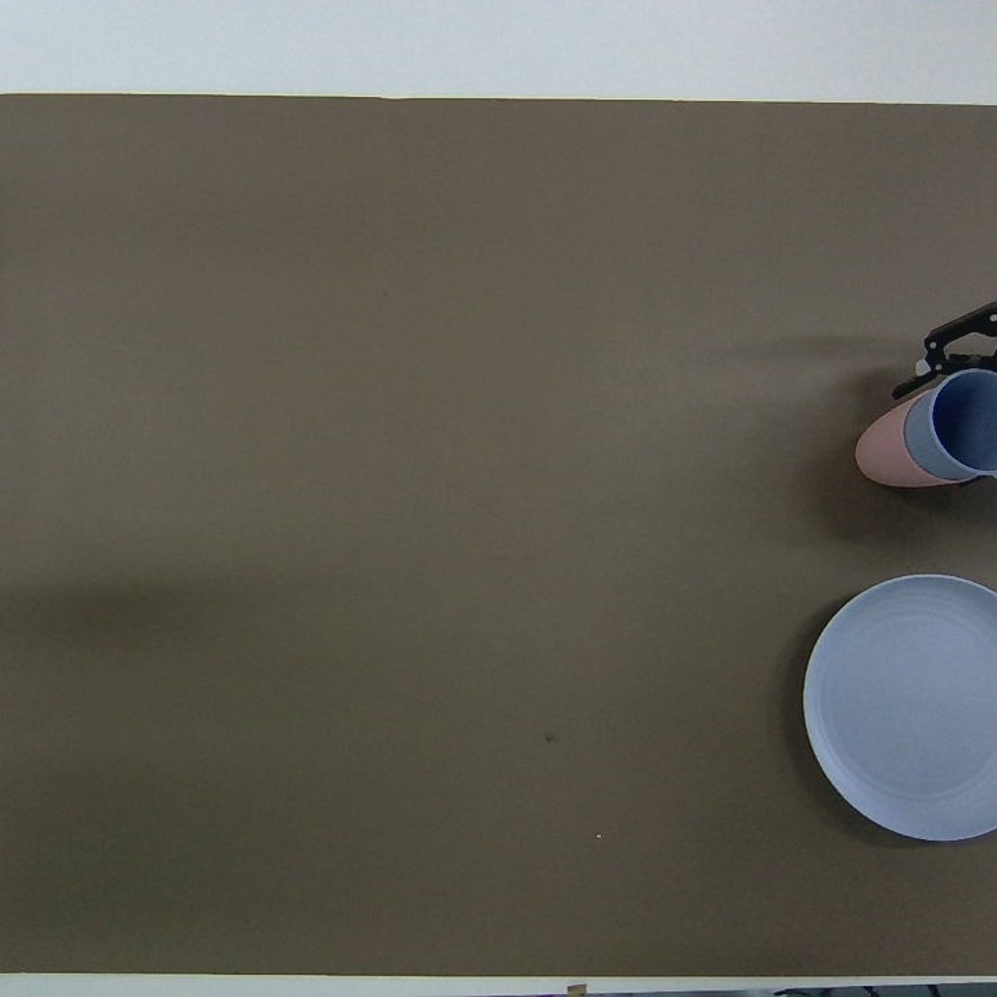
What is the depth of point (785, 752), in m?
0.835
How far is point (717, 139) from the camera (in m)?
0.894
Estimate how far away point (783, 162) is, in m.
0.890
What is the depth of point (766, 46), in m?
0.914
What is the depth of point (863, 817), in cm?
81.4
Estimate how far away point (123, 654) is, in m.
0.845
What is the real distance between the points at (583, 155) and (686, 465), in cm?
30.7
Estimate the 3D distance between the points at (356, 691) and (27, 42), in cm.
69.0
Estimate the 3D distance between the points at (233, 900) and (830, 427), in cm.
68.1
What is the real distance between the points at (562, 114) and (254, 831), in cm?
71.4
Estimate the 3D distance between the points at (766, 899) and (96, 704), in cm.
60.7
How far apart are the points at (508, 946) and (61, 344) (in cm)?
66.9
